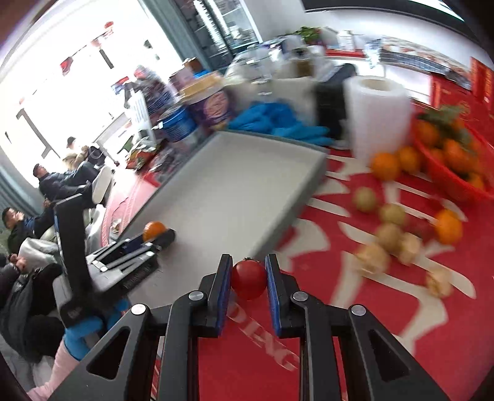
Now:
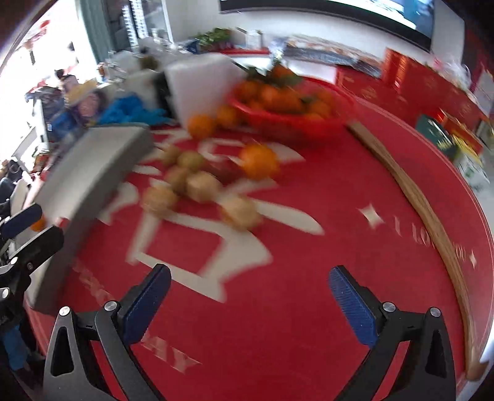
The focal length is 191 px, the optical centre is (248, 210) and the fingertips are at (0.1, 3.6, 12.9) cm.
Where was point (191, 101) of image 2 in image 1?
[376, 133]
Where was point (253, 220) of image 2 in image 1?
[447, 289]
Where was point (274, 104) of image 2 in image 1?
[456, 163]
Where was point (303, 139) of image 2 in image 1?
[470, 202]
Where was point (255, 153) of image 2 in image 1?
[449, 219]
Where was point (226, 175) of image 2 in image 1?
[425, 236]
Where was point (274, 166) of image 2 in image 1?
[461, 234]
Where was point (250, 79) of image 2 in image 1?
[426, 120]
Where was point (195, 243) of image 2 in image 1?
[397, 305]
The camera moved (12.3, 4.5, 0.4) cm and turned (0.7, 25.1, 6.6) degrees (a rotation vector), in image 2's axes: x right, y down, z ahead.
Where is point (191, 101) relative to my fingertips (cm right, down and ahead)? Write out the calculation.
Same point in image 1: (376, 133)
Lens distortion: too large to triangulate
Depth ≈ 20.8 cm
Right of the camera ≈ -7.3 cm
Down from the camera ≈ -14.0 cm
Offset = (right, down, depth) − fingertips = (-7.3, -14.0, 20.8) − (0.1, 3.6, 12.9) = (-7.4, -17.6, 7.9) cm
Between the fingers? no
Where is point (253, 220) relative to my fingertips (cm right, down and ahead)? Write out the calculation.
Same point in image 1: (447, 289)
Lens distortion: too large to triangulate
Depth ≈ 14.5 cm
Right of the camera = (x − centre x) × depth / focal length = (253 − 248) × 14.5 / 191 = 0.4 cm
Down from the camera = (y − centre y) × depth / focal length = (220 − 210) × 14.5 / 191 = 0.8 cm
Offset = (right, down, depth) − fingertips = (0.4, 0.8, 14.5) − (0.1, 3.6, 12.9) = (0.3, -2.8, 1.6) cm
Between the fingers? no
